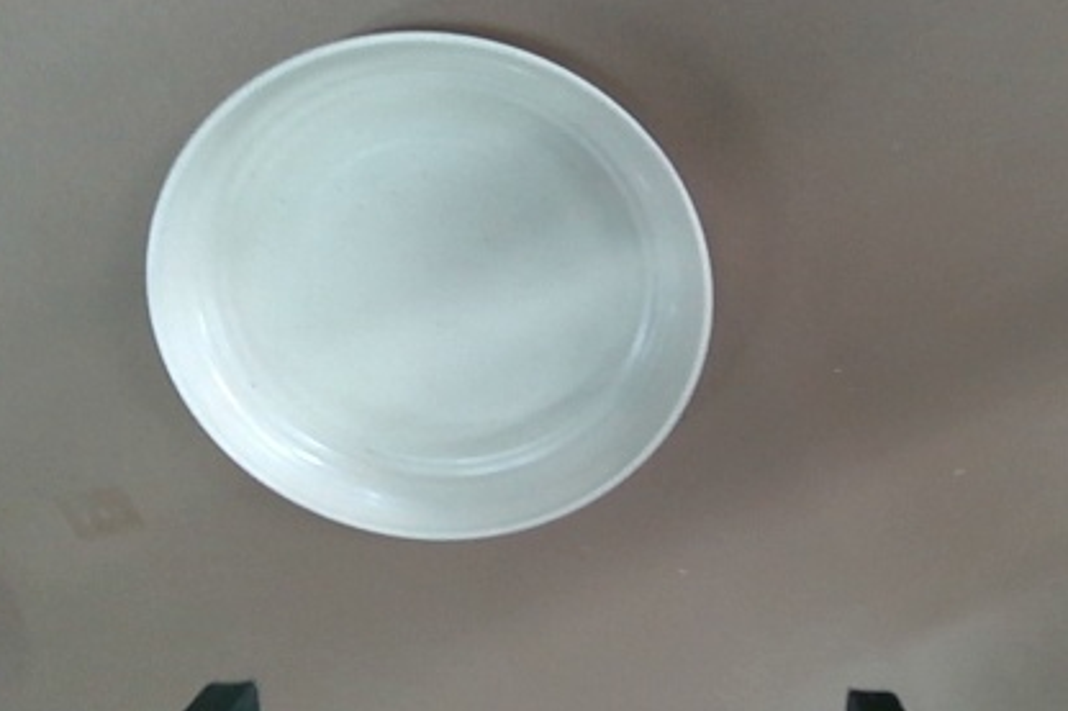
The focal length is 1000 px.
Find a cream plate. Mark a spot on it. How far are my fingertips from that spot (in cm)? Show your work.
Where the fingertips would meet: pixel (562, 709), depth ≈ 16.4 cm
Cream plate: pixel (432, 281), depth ≈ 36.9 cm
Ahead = object depth - fingertip depth = 36.9 - 16.4 = 20.5 cm
Right of the fingertips ≈ -6.2 cm
Down from the fingertips ≈ -8.5 cm
Distance = √(ahead² + right² + down²) = √(20.5² + (-6.2)² + (-8.5)²) = 23.0 cm
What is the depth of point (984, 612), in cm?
48.4
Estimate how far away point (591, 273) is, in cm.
37.3
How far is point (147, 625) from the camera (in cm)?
44.0
